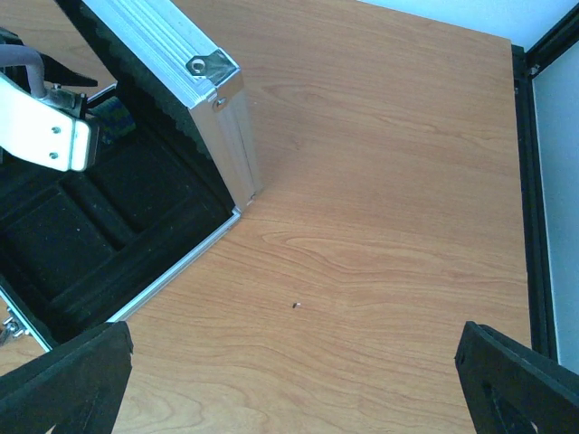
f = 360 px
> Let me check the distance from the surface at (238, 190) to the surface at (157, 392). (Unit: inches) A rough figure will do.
8 in
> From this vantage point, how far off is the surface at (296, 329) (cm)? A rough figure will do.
36 cm
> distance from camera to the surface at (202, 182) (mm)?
368 mm
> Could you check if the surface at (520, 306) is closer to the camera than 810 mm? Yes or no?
yes
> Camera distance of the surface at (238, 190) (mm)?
296 mm
